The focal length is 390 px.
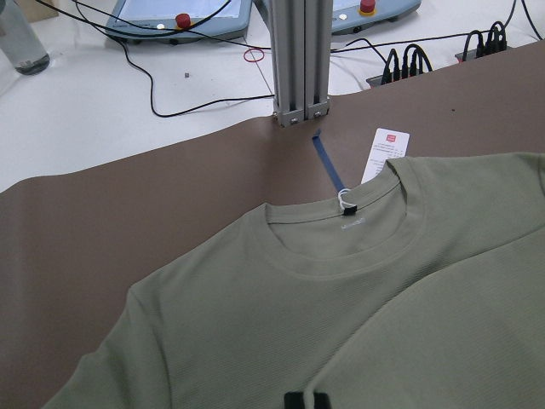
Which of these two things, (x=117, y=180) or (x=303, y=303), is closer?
(x=303, y=303)

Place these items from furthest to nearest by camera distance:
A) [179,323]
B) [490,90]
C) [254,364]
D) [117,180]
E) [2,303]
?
[490,90] → [117,180] → [2,303] → [179,323] → [254,364]

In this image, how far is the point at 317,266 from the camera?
15.78 inches

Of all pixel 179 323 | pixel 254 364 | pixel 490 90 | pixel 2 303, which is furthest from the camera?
pixel 490 90

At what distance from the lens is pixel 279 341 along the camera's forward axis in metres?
0.361

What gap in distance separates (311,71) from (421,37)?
17.05 inches

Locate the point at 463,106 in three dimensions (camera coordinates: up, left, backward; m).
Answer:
(0.126, -0.248, -0.513)

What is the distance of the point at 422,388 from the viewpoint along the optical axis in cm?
32.3

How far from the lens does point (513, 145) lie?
473mm

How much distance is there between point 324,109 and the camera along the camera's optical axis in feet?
1.657

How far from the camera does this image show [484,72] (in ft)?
1.795

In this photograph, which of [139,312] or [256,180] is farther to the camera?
[256,180]

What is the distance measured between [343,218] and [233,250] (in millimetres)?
124

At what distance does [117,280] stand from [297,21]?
32.2cm

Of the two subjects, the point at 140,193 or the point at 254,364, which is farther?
the point at 140,193

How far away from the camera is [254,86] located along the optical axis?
0.724 m

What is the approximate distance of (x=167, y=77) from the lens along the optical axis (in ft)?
2.472

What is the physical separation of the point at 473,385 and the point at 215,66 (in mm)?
666

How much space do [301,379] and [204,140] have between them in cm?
31.0

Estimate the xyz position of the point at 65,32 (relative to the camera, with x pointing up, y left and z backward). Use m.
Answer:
(0.373, 0.456, -0.858)

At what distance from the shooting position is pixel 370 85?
67.8cm

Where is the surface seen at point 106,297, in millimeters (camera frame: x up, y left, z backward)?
(-96, 169, -398)

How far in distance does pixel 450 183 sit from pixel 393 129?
0.334 ft
